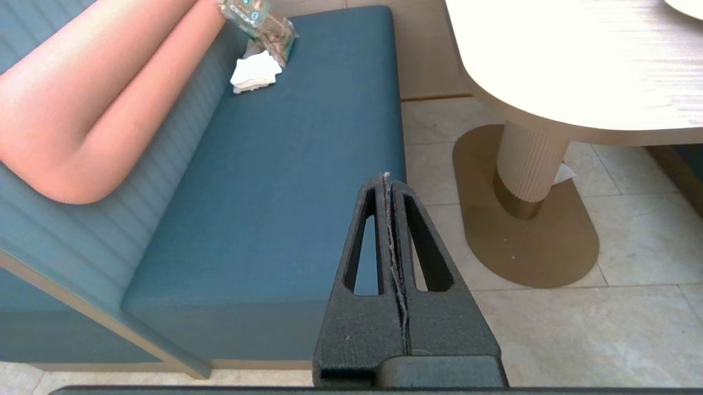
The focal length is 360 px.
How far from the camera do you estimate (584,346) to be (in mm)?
867

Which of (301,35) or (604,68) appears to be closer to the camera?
(604,68)

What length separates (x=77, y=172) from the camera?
19.80 inches

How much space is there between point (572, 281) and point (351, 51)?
35.95 inches

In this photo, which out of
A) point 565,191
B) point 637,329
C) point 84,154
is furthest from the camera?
point 565,191

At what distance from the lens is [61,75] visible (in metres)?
0.499

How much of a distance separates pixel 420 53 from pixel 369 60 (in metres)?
0.558

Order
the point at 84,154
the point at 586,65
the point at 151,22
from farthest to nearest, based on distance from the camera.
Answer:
the point at 151,22 > the point at 84,154 > the point at 586,65

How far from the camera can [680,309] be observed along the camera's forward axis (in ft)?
2.950

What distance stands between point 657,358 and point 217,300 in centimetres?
99.8

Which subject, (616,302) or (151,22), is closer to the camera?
(151,22)

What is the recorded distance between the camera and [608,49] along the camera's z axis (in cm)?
42.2

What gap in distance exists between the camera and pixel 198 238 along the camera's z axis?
2.150 feet

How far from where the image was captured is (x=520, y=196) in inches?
42.61

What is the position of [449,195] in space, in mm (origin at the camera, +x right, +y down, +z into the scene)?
(345, -29, 1237)

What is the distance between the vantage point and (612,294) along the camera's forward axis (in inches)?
37.36

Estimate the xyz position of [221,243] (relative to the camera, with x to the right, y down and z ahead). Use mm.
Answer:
(-231, 71, 640)

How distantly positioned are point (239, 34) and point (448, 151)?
0.844 m

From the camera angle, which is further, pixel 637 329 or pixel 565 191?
pixel 565 191

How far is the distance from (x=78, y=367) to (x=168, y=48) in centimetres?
86.1

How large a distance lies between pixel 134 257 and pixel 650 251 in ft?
4.277

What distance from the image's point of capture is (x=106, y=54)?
22.76 inches

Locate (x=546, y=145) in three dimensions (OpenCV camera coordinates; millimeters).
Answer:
(514, -154, 927)
